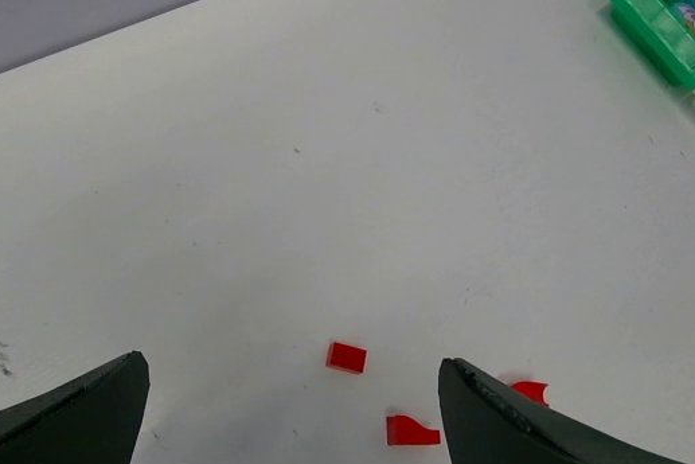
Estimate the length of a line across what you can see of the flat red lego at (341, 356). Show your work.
True span ≈ 2.7 cm
Endpoints: (326, 353), (364, 362)
Span in the image = √((364 - 326)² + (362 - 353)²) = 39 px
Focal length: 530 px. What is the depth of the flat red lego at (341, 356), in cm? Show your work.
Distance = focal length × true span / span in the image = 530 × 2.7 / 39 = 36.7 cm
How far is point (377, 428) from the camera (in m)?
0.35
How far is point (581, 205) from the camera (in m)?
0.45
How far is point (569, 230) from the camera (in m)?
0.44
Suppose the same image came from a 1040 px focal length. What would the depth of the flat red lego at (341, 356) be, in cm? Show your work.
Distance = focal length × true span / span in the image = 1040 × 2.7 / 39 = 72.0 cm
